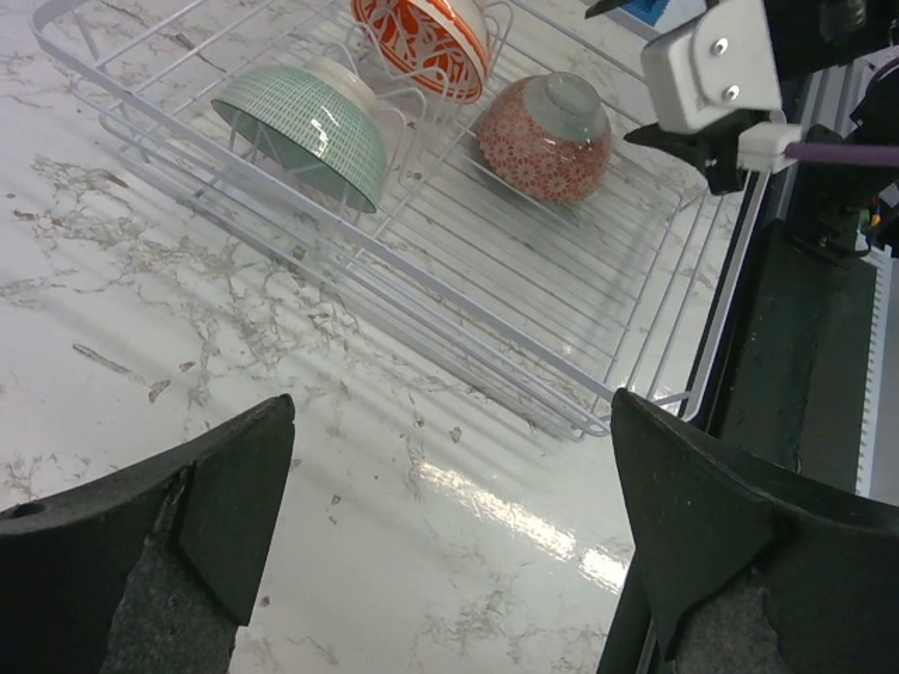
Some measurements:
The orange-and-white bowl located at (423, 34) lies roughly 36.2 cm from the fingertips.
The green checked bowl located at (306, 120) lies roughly 20.7 cm from the fingertips.
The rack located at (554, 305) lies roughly 29.0 cm from the fingertips.
